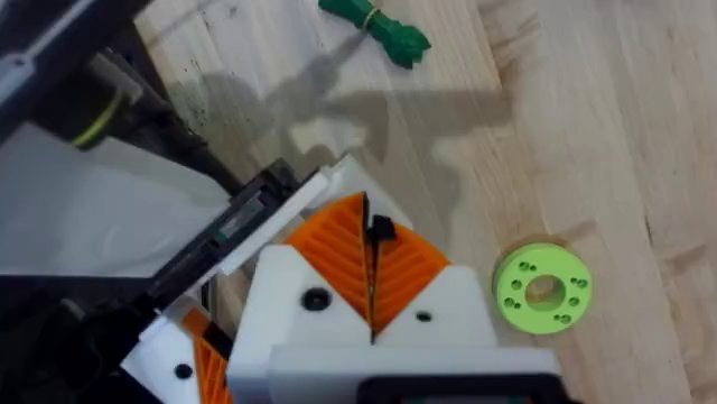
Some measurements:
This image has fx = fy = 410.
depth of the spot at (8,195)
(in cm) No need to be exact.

Approximately 12 cm

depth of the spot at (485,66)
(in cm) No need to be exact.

Approximately 36 cm

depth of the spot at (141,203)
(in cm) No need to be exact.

Approximately 16 cm

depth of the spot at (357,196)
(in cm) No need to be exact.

Approximately 19 cm

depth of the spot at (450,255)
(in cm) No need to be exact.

Approximately 40 cm

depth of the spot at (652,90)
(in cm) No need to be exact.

Approximately 36 cm

